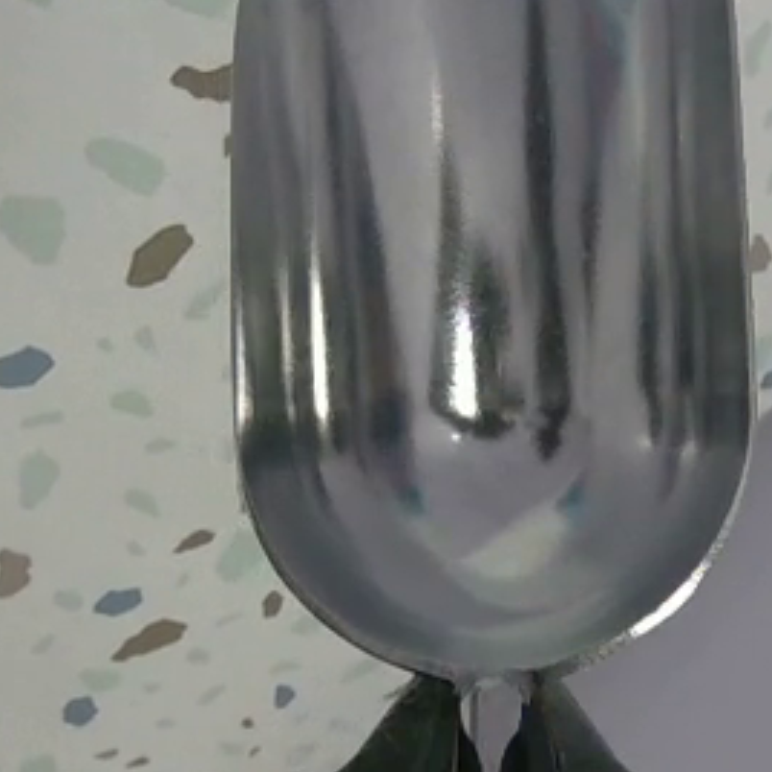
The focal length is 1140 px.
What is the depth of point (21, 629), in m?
0.351
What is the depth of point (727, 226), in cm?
13.0
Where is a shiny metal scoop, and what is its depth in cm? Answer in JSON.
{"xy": [491, 289], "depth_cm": 12.4}
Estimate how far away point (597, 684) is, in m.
0.559
